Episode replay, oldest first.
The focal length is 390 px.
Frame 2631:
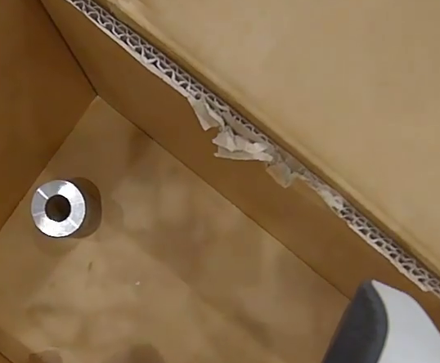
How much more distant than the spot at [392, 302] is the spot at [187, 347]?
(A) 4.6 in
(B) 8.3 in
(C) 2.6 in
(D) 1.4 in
(B) 8.3 in
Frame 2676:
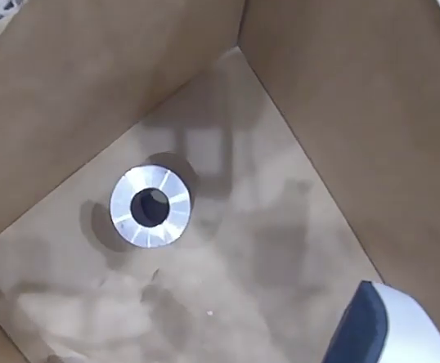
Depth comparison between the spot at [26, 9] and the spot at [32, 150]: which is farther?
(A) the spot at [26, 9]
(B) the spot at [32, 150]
(B) the spot at [32, 150]
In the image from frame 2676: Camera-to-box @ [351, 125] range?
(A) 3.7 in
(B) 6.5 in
(B) 6.5 in
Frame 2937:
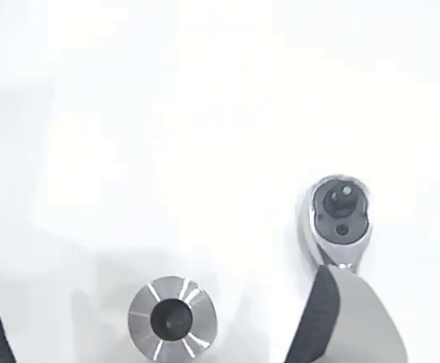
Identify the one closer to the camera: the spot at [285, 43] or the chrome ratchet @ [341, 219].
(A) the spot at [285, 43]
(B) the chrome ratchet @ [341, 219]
(B) the chrome ratchet @ [341, 219]
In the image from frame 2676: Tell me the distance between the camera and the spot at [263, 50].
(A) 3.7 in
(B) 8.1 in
(B) 8.1 in
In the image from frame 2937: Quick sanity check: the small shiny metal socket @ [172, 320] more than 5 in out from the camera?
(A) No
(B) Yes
(B) Yes
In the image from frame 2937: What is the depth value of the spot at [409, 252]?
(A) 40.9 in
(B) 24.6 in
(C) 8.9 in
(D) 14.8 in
(C) 8.9 in
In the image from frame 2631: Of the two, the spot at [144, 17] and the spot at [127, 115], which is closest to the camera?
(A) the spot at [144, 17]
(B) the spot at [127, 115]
(A) the spot at [144, 17]
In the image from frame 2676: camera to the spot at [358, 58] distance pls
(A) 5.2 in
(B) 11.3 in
(A) 5.2 in
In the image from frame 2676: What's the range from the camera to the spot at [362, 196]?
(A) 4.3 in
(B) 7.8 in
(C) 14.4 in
(B) 7.8 in
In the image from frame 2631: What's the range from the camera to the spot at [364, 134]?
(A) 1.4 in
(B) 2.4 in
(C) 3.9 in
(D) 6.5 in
(D) 6.5 in
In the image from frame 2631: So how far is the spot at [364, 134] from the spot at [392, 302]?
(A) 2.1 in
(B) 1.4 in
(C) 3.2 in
(C) 3.2 in
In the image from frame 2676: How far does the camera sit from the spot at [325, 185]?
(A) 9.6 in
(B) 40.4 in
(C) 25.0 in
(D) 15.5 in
(A) 9.6 in
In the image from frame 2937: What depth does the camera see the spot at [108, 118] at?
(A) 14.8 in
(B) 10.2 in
(B) 10.2 in
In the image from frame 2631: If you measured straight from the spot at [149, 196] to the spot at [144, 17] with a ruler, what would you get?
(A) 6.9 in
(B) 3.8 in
(A) 6.9 in
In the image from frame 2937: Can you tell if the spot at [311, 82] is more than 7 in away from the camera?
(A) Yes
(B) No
(A) Yes
